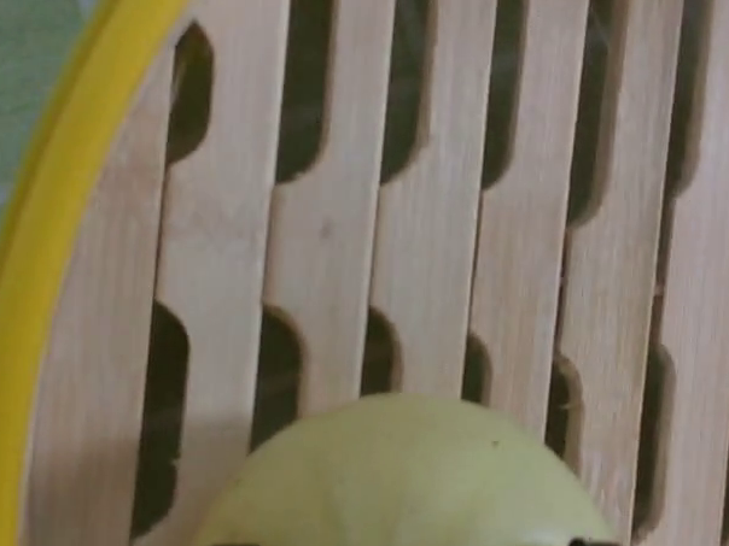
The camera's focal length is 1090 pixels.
Is the point at column 197, row 113 farther from the camera than the point at column 139, row 33, or is it the other way around? Answer in a sentence.
The point at column 197, row 113 is farther.
Along the camera's optical axis, how much farther is the point at column 62, row 58 than the point at column 175, row 191? Answer in a sentence.
The point at column 62, row 58 sits 0.029 m further back.
Compute the norm of the vector from the point at column 121, row 326 to the point at column 175, row 191. Answer in a sentence.
The distance is about 0.018 m.
